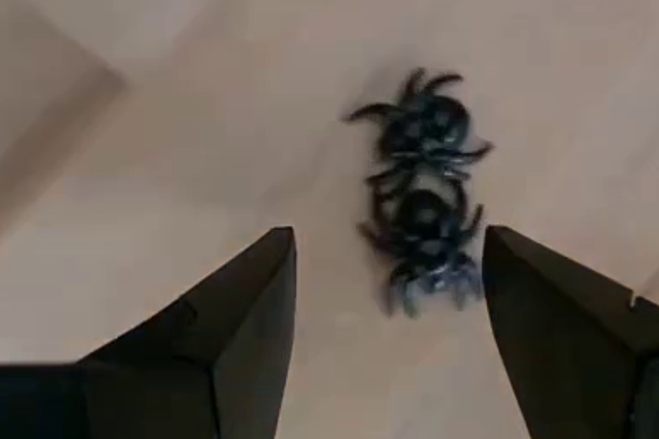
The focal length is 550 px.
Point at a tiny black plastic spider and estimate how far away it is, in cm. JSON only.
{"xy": [428, 121], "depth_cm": 12.8}
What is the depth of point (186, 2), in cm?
13.1
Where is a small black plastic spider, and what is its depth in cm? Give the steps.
Location: (424, 237)
Opposite edges: (416, 189), (433, 292)
Apparent span = sqrt((433 - 416)^2 + (292 - 189)^2) = 104 px
Real span ≈ 2.3 cm
Distance = focal length * real span / apparent span = 550 * 2.3 / 104 = 12.2 cm
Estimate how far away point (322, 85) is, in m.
0.130
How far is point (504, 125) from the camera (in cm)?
13.1
